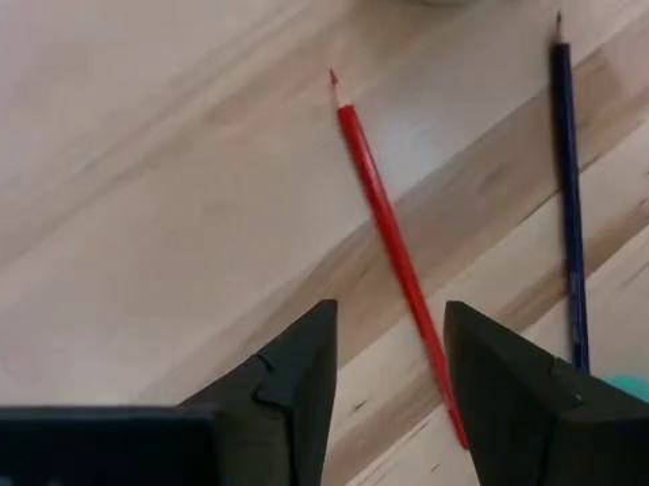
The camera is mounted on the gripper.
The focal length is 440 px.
Prompt: What's the distance from my viewpoint to point x=346, y=289?
(A) 27.4 cm (B) 18.3 cm (C) 8.2 cm (D) 12.2 cm
Response: (B)

Prompt: hey which is further back, point x=396, y=429 or point x=463, y=308
(A) point x=396, y=429 (B) point x=463, y=308
Response: (A)

Prompt: How much distance separates the camera from point x=45, y=402?
(A) 39.3 cm (B) 25.7 cm (C) 16.8 cm
Response: (C)

Prompt: Tell me if the red pencil at pixel x=395, y=250 is beyond 8.7 cm from the camera.
(A) Yes (B) No
Response: (A)

